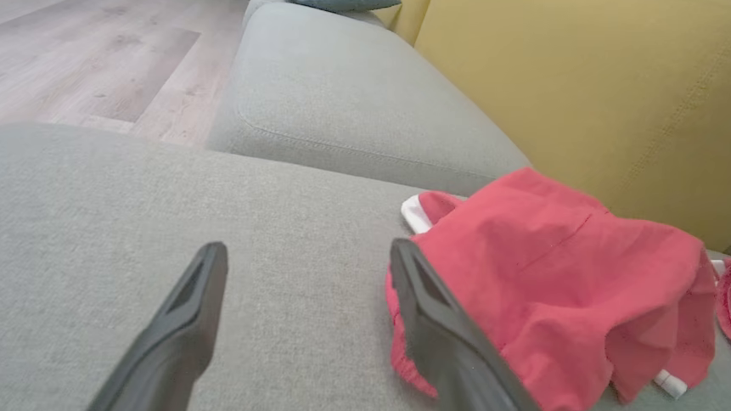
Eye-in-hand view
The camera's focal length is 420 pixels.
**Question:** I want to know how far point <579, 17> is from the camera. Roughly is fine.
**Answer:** 32 inches.

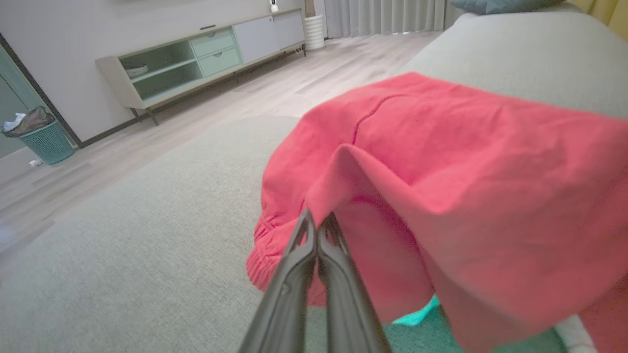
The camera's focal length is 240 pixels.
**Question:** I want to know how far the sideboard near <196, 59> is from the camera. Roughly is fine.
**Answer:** 75 inches.

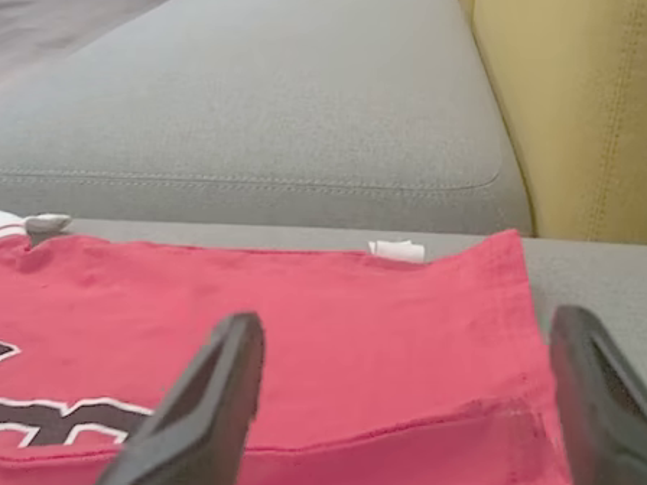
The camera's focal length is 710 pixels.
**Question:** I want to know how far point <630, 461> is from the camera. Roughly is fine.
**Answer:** 3 inches.

